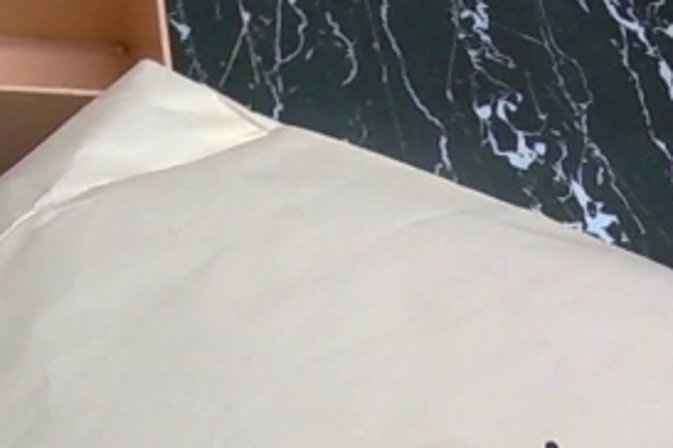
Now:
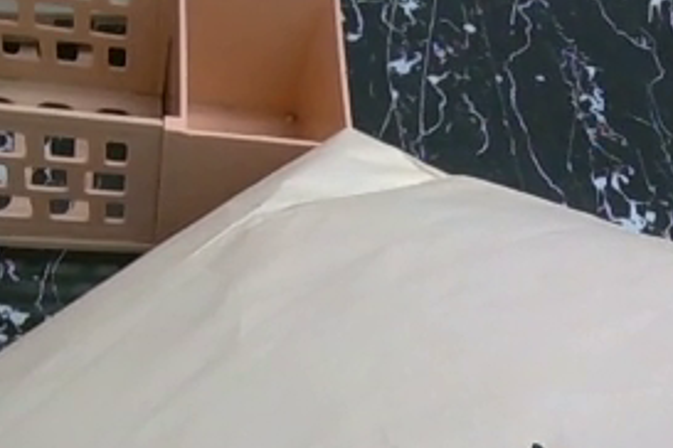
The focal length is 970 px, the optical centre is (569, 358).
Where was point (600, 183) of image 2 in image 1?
[484, 112]
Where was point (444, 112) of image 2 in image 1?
[305, 35]
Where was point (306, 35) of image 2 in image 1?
out of view
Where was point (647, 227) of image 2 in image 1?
[536, 162]
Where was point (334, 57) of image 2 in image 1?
out of view
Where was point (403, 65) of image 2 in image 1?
out of view
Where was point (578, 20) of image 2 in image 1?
out of view
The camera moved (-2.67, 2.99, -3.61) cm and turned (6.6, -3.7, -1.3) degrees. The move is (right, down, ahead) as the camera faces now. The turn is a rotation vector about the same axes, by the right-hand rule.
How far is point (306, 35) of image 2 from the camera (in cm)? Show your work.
Same point in image 1: out of view, so can't triangulate
Depth by eye ≈ 42.2 cm
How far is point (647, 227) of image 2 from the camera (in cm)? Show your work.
Same point in image 1: (536, 162)
Lens distortion: small
With the camera's turn undone = (536, 162) rotated by (-6.6, 3.7, 1.3) degrees = (602, 276)
Disparity in y = 276 − 227 = 49 px
Pixels from centre = 276 − 358 = -82 px
Depth = (focal length × move down − pixels from centre × move ahead) / disparity = (970 × 2.99 − (-82) × (-3.61)) / 49 = (2900.3 − 296.02) / 49 = 2604.28 / 49 = 53.1 cm
